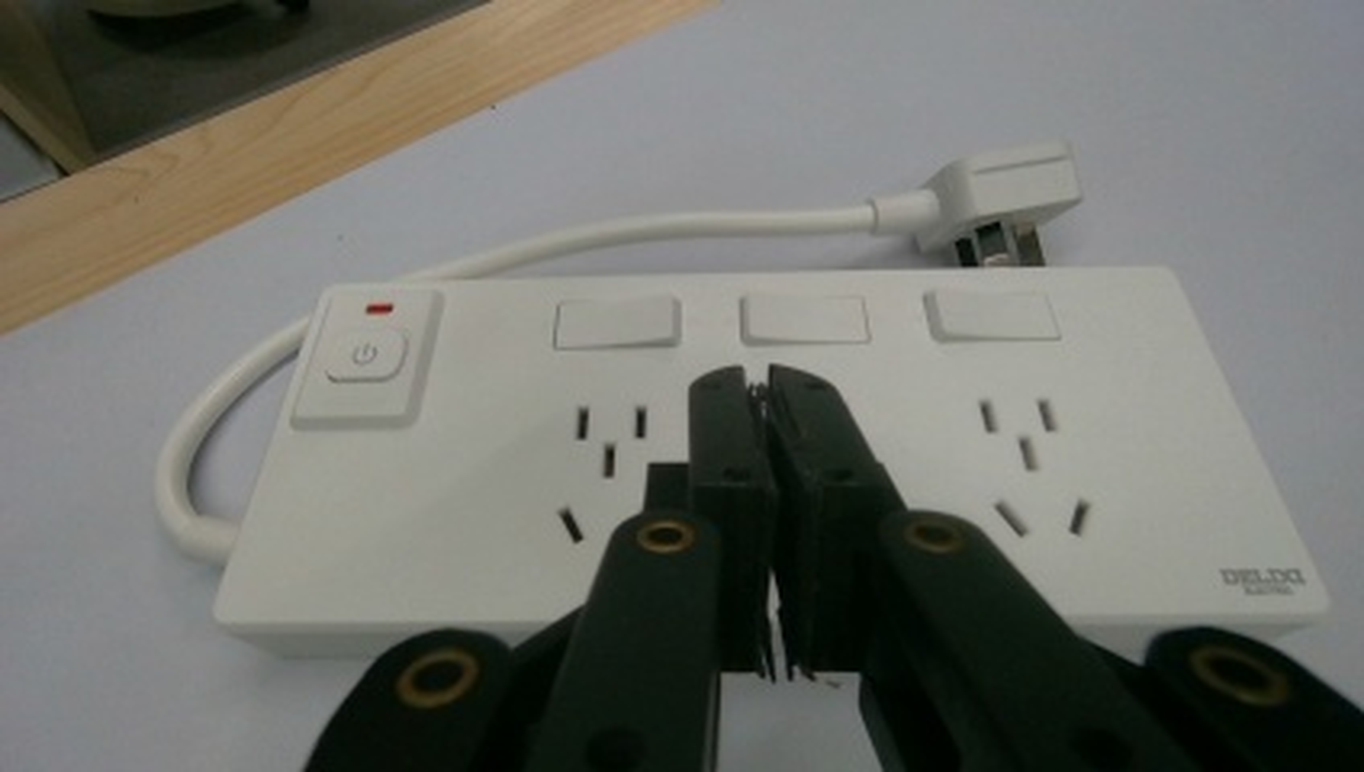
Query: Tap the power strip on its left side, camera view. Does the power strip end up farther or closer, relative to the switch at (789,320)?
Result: closer
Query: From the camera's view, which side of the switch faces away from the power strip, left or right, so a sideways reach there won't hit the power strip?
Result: right
